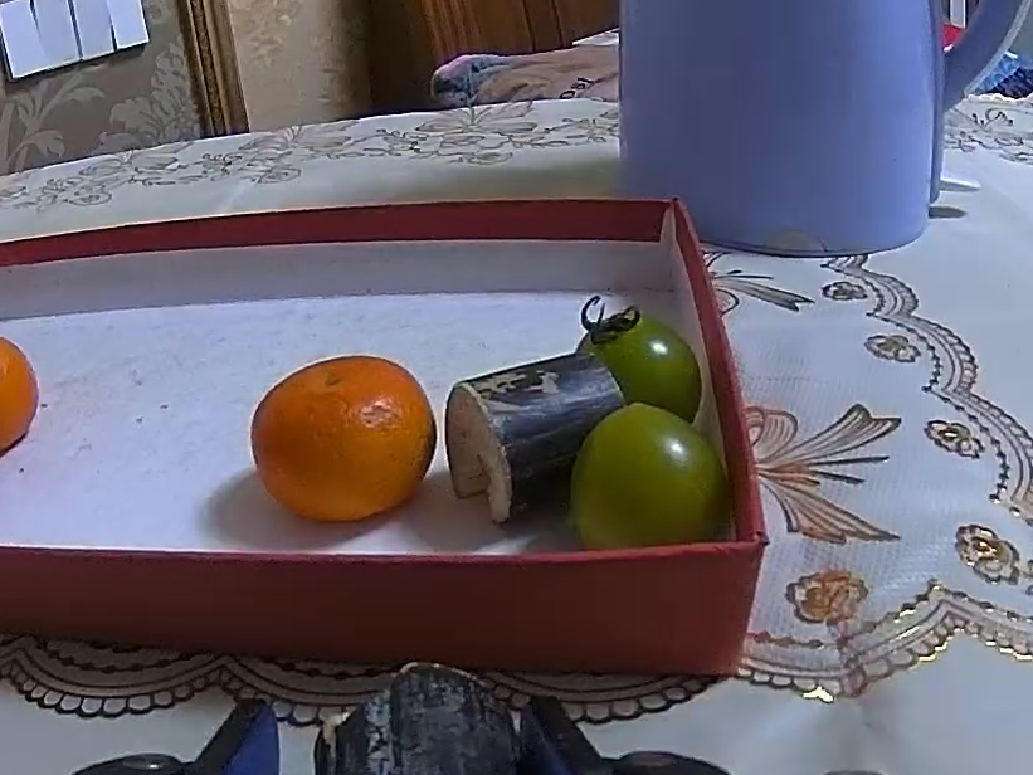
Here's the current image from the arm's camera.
<question>Which direction word would mislead someone about where the tall blue kettle is relative to the big orange located at (346,435), right or left?</question>
<answer>Left.</answer>
<question>If a sheet slid horizontally across the camera's lens and covered the green fruit located at (647,474) before the big orange located at (346,435), which side did it come in from, right or left?</question>
<answer>Right.</answer>
<question>Would shoving the tall blue kettle leftward bring it closer to the middle of the picture?</question>
<answer>Yes.</answer>
<question>To fix the centring error on the red cardboard tray located at (128,520), should the camera be rotated right or left?</question>
<answer>Left.</answer>
<question>Which of the big orange located at (346,435) or the tall blue kettle would a wiper moving upward from the image's bottom border reach sooner?</question>
<answer>The big orange.</answer>
